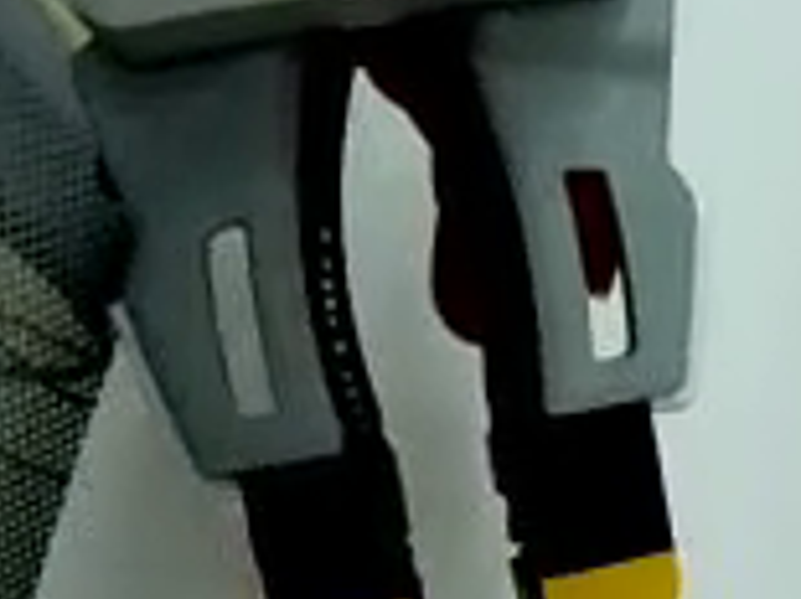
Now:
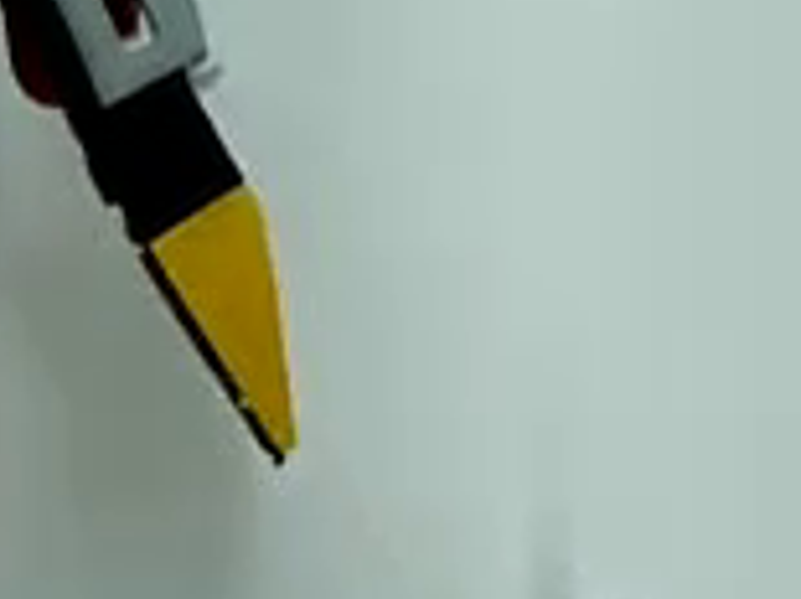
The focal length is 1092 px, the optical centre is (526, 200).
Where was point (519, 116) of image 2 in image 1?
out of view
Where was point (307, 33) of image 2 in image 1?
[684, 155]
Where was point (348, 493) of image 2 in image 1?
out of view
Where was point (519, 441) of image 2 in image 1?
out of view
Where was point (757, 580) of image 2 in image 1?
out of view
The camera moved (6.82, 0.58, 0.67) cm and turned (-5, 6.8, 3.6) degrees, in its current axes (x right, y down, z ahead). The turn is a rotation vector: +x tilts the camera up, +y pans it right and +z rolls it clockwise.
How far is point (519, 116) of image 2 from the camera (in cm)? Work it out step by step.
Same point in image 1: out of view, so can't triangulate
Estimated depth ≈ 30.2 cm
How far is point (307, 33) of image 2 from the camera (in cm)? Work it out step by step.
Same point in image 1: (684, 155)
Lens distortion: small
With the camera's turn undone = (684, 155) rotated by (5, -6.8, -3.6) degrees = (548, 54)
Shift in x = 548 - 307 = 241 px
Pixels from centre = 548 - 526 = 22 px
Depth = (focal length * move right - pixels from centre * move ahead) / shift = (1092 * 6.82 - 22 * 0.67) / 241 = (7447.44 - 14.74) / 241 = 7432.7 / 241 = 30.8 cm
